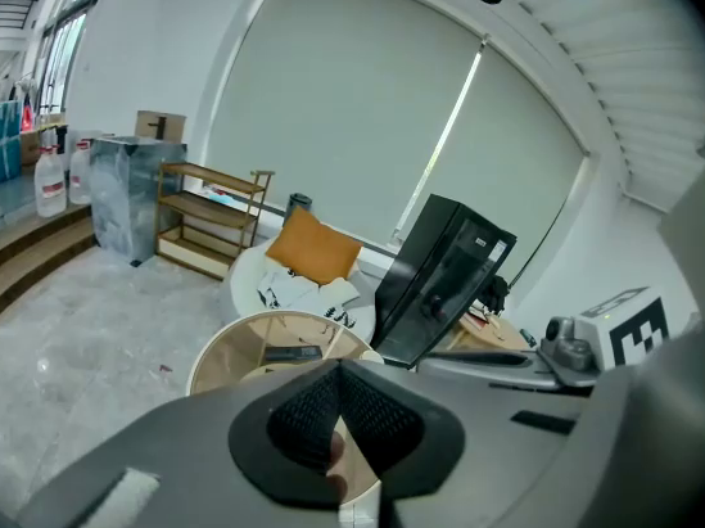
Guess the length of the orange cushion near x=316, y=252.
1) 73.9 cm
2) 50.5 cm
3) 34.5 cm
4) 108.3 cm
2) 50.5 cm
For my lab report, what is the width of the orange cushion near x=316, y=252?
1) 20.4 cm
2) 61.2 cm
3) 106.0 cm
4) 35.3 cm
4) 35.3 cm
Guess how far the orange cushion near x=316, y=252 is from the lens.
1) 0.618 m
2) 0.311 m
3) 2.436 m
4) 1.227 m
4) 1.227 m
